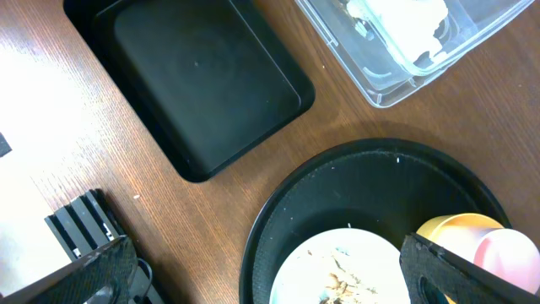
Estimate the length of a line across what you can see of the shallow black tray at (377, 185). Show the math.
Actual size ≈ 30.7 cm
Opposite edges: (247, 242), (470, 171)
Size in the image = √((470 − 247)² + (242 − 171)²) = 234 px
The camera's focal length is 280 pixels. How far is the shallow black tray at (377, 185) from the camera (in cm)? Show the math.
Distance = focal length × actual size ÷ size in the image = 280 × 30.7 ÷ 234 = 36.7 cm
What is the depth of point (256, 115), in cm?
35.9
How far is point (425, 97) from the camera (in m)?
0.382
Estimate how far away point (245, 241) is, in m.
0.351
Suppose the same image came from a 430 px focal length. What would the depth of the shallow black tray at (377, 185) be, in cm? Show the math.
Distance = focal length × actual size ÷ size in the image = 430 × 30.7 ÷ 234 = 56.4 cm
